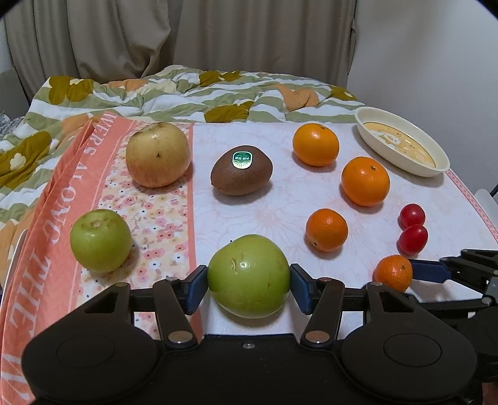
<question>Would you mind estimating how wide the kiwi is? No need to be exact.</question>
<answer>My estimate is 6cm.</answer>
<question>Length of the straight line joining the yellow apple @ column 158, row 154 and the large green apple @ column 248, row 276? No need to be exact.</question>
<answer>Just about 15cm.</answer>
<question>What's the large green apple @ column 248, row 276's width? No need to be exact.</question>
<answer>5cm wide.</answer>
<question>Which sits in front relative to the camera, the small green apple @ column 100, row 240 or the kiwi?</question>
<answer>The small green apple is the nearer one.</answer>
